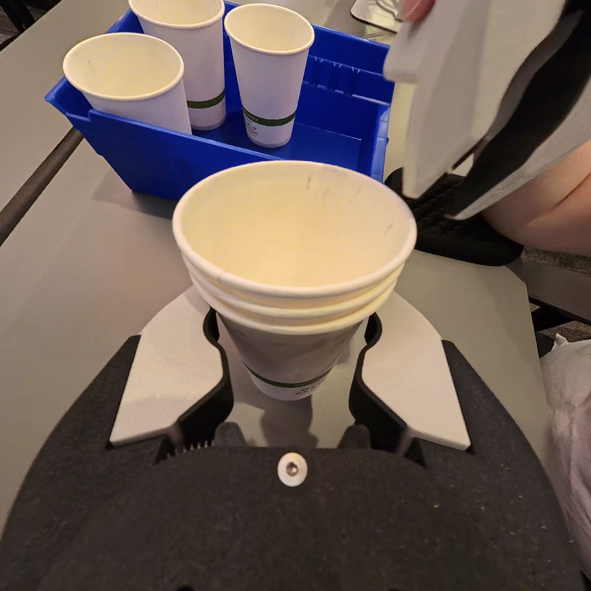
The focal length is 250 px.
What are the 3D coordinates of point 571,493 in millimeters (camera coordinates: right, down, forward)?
(316, 227, 284)

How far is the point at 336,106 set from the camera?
0.339 m

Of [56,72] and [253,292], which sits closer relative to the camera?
[253,292]

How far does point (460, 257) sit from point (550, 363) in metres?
0.232

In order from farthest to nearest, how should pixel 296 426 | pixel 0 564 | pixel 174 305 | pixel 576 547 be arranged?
pixel 576 547, pixel 296 426, pixel 174 305, pixel 0 564

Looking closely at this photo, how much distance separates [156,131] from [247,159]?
0.074 m

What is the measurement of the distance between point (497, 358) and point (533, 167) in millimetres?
264

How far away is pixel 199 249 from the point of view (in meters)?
0.100

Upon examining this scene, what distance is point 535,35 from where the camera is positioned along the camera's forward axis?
5.9 centimetres

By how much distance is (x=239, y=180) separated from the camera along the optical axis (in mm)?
115

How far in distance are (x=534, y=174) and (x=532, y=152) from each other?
1.1 centimetres

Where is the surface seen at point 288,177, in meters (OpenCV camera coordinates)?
(-0.003, -0.060, 0.125)

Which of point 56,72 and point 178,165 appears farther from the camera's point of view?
point 56,72

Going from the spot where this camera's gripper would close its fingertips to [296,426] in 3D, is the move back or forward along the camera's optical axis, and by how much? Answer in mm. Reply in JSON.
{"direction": "forward", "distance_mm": 77}

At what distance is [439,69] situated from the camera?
0.212ft

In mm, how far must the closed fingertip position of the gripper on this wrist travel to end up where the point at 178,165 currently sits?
176

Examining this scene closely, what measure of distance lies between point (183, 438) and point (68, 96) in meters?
0.294

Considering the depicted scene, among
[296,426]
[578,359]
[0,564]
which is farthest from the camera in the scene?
[578,359]

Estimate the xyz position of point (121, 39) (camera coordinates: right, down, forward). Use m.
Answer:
(-0.154, -0.225, 0.219)

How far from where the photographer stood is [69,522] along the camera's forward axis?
0.045m

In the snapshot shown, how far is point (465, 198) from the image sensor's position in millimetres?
84

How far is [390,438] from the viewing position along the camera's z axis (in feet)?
0.217

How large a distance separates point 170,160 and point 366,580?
28.0cm

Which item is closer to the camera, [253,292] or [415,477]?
[415,477]

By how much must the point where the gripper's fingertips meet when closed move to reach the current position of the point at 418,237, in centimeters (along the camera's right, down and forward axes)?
(14.8, -6.1, 15.2)

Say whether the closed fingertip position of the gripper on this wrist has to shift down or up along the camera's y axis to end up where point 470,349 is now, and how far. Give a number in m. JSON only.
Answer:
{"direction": "down", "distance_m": 0.066}

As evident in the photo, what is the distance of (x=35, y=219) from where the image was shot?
264 mm
